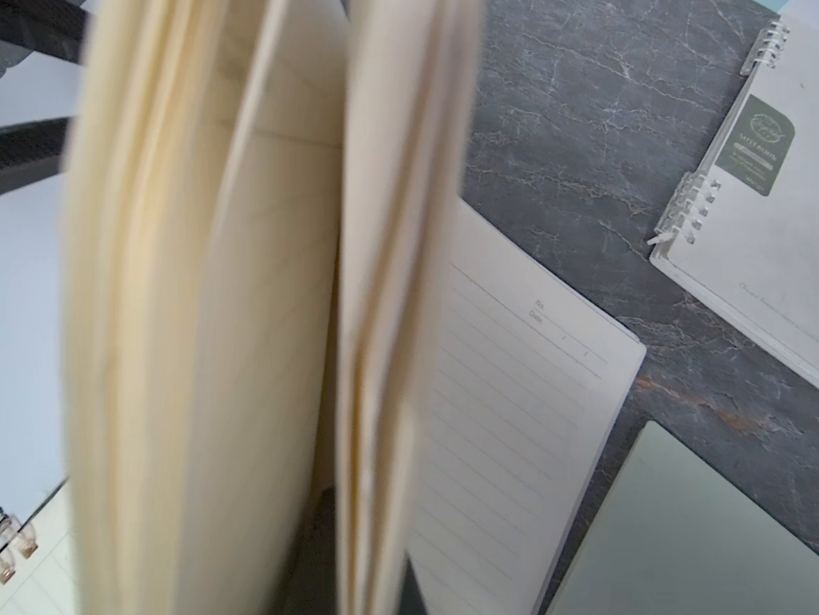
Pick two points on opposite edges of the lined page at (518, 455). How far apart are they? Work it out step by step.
Actual span ≈ 7.6 cm
Edge pixels: (427, 442), (594, 466)
Apparent span = √((594 − 427)² + (466 − 442)²) = 169 px
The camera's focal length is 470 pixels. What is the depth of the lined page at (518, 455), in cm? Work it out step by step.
Distance from the camera = focal length × actual span / apparent span = 470 × 7.6 / 169 = 21.1 cm
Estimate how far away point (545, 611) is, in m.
0.19
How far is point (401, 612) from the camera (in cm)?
6.4
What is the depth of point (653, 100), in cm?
29.7
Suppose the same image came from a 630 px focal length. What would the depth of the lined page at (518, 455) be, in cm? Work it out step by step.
Distance from the camera = focal length × actual span / apparent span = 630 × 7.6 / 169 = 28.3 cm
